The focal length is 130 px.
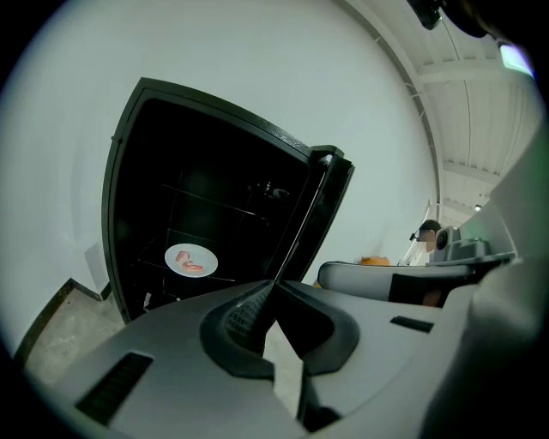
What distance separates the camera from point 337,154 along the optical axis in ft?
0.673

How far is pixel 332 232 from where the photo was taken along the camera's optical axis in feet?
2.655

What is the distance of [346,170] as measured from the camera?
20.8cm

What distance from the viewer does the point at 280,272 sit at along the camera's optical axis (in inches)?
10.15

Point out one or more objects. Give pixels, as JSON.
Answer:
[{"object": "plate", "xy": [190, 261]}]

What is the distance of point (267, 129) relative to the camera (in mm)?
189

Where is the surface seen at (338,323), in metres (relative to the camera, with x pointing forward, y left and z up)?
(0.052, -0.033, -0.054)

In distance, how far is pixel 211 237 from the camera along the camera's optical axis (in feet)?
1.745

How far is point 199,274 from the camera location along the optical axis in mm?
309

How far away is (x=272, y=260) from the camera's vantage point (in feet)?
0.941
